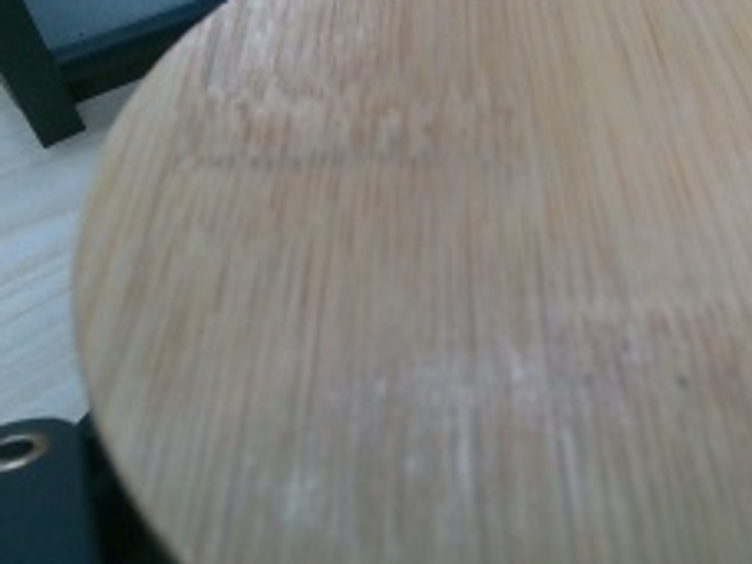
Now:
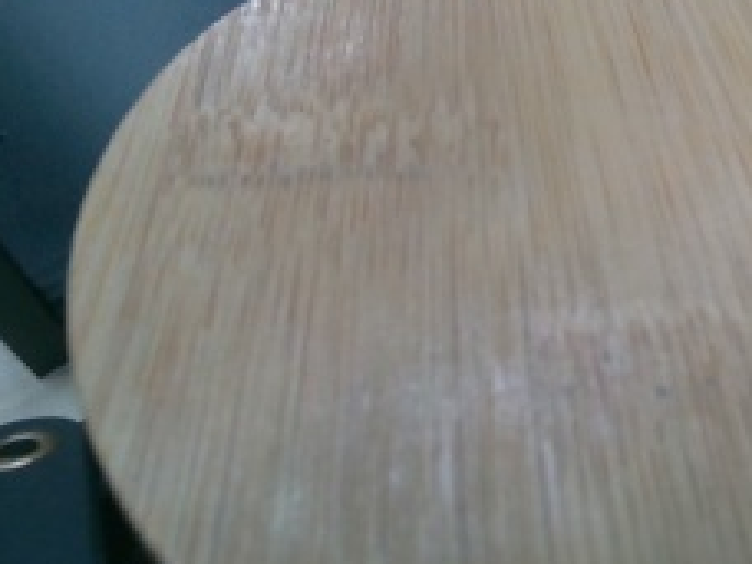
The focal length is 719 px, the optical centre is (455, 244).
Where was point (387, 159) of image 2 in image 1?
moved
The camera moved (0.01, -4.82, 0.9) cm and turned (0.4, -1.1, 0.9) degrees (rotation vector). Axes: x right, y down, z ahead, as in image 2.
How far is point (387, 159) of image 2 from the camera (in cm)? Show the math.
Same point in image 1: it moved, so can't triangulate
Estimated depth: about 7.8 cm
